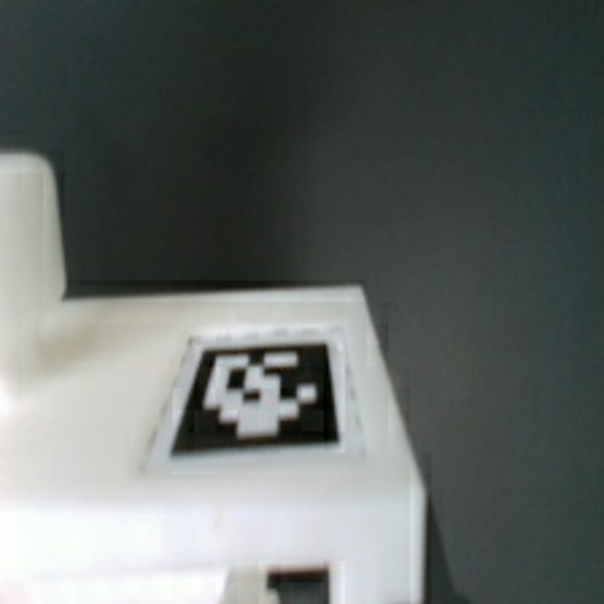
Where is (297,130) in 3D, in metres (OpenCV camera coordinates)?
(-0.002, -0.026, 0.120)

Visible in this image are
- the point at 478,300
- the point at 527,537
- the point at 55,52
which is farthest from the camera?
the point at 527,537

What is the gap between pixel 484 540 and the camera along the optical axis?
159 millimetres

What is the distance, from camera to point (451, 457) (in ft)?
0.491

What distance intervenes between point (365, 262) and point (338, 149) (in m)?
0.022

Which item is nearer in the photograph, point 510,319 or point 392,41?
point 392,41

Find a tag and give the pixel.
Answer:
(257, 397)

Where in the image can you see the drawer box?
[95, 405]

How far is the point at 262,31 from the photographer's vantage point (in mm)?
114

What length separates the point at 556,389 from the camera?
14.6 cm

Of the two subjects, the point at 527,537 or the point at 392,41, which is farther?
the point at 527,537

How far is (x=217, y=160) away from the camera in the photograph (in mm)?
120

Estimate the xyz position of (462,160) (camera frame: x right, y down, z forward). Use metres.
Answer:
(0.046, -0.023, 0.126)

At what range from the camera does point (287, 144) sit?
0.121 m

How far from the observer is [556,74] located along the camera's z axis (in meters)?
0.122

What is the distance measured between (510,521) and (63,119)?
0.164 metres

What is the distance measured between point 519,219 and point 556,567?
0.085 meters

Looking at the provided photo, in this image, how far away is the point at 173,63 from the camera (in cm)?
11.4

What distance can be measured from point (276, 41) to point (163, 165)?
0.037 meters
